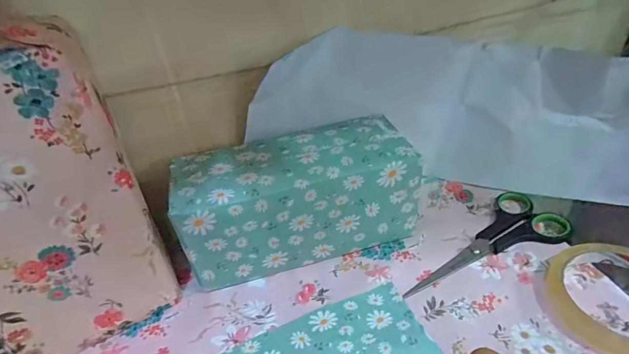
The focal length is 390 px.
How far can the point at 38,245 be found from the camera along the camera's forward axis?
233mm

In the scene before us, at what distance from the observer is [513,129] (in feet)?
1.24

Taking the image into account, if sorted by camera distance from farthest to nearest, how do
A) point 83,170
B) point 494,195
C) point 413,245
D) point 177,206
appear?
point 494,195
point 413,245
point 177,206
point 83,170

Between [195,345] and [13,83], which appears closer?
[13,83]

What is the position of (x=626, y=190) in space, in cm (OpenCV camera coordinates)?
(28.0, 1.2, 34.9)

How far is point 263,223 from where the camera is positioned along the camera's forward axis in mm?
289

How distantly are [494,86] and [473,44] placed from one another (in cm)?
4.6

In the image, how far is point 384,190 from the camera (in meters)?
0.30

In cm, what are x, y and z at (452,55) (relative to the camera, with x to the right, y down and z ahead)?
(12.9, -11.3, 36.2)

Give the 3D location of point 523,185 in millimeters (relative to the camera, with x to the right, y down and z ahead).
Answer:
(209, 9, 389)

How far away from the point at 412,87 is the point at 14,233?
32.7 centimetres

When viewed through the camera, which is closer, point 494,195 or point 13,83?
point 13,83

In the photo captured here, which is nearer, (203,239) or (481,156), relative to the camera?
(203,239)

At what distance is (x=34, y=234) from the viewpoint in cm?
22.8

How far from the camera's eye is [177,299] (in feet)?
1.03

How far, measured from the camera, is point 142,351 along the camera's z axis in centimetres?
28.0

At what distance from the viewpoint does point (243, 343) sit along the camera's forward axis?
0.26 m

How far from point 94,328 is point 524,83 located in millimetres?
413

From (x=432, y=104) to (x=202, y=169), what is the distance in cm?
22.7

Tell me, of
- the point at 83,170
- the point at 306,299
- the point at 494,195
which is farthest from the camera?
the point at 494,195

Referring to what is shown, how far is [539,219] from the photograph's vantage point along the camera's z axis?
13.57 inches

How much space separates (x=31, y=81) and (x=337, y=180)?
0.19 metres

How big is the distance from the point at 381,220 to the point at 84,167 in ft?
0.71
